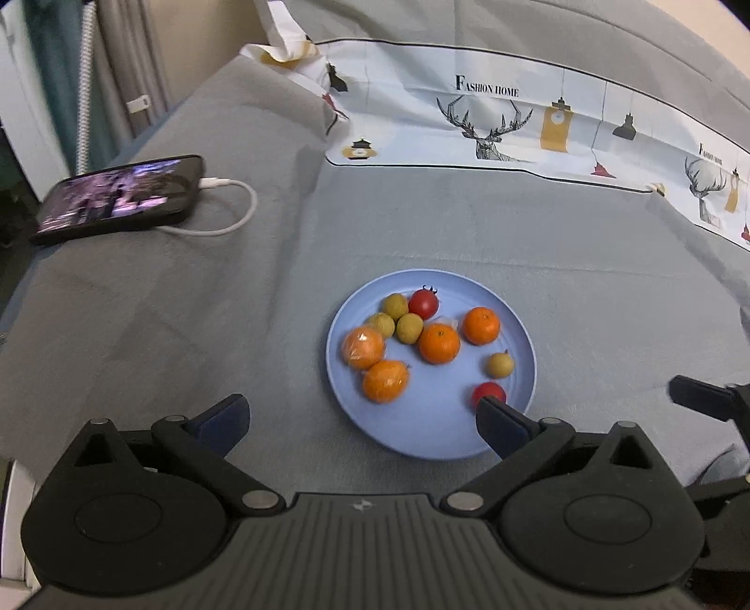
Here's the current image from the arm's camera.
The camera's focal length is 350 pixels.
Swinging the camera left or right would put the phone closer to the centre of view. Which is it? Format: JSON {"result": "left"}
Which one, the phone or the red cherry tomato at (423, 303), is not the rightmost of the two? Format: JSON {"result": "the phone"}
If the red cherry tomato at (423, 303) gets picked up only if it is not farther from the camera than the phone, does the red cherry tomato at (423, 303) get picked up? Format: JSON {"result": "no"}
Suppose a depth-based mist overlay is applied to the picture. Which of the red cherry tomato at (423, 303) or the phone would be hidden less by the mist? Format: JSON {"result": "the phone"}
